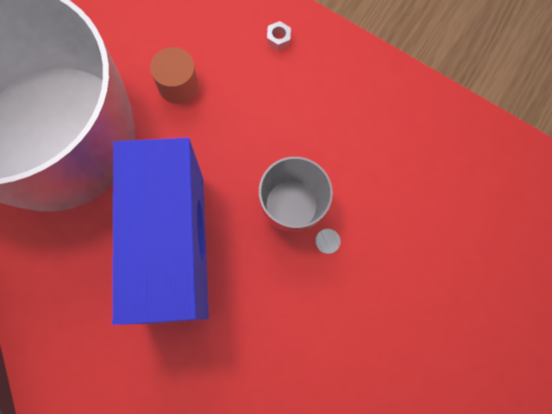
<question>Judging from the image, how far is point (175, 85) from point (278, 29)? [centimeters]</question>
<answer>11</answer>
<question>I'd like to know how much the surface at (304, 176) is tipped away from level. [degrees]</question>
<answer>79</answer>
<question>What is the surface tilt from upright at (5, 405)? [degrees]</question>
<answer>0</answer>
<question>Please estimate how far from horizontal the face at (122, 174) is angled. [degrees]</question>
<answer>0</answer>
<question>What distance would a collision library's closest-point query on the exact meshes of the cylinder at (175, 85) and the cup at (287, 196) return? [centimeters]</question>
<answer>10</answer>
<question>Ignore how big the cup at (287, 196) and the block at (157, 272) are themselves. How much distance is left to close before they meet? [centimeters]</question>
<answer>4</answer>
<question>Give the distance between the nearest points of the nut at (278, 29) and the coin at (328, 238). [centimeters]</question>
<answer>16</answer>
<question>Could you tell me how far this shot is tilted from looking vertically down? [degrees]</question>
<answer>14</answer>
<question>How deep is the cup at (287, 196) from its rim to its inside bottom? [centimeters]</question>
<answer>4</answer>
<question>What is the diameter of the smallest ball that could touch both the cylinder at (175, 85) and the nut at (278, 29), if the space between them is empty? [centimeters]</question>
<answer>7</answer>
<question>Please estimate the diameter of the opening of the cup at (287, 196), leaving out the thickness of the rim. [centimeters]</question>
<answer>5</answer>
